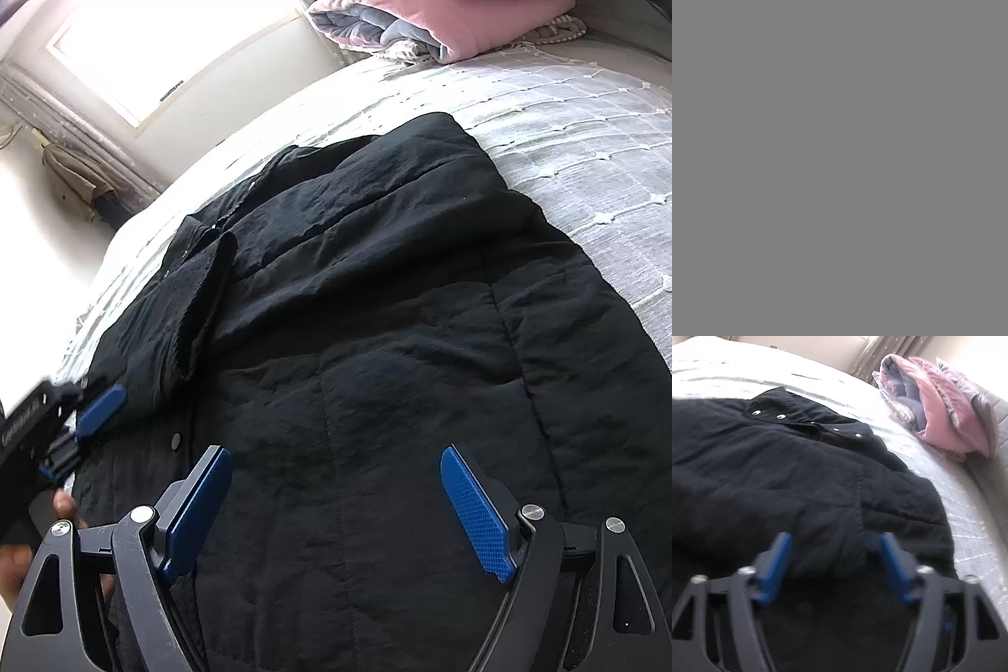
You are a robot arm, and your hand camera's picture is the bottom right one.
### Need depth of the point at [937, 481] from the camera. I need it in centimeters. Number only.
53.4

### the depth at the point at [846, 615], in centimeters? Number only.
15.5

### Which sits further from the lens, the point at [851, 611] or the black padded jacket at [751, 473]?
black padded jacket at [751, 473]

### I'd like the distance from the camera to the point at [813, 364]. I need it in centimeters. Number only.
78.6

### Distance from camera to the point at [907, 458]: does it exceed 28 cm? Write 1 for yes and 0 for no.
1

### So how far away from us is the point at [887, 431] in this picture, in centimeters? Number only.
57.1

